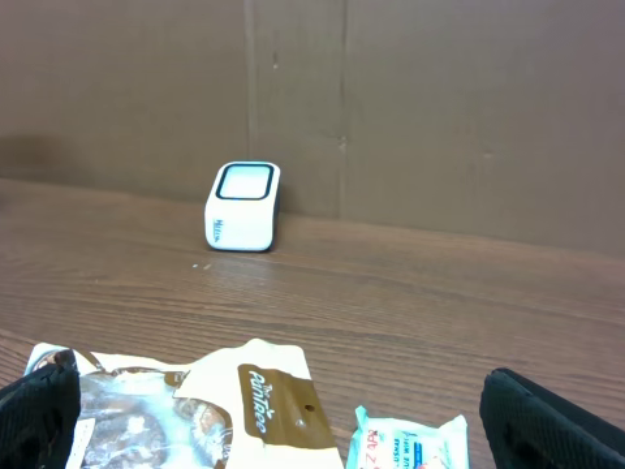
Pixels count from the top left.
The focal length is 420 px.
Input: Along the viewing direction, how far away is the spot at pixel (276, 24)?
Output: 564 millimetres.
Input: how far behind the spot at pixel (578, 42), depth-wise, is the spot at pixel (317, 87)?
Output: 105 millimetres.
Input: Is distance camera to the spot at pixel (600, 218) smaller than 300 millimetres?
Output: No.
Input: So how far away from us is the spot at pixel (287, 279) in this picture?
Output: 491 millimetres.
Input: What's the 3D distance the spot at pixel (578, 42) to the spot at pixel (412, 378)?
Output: 409 millimetres.
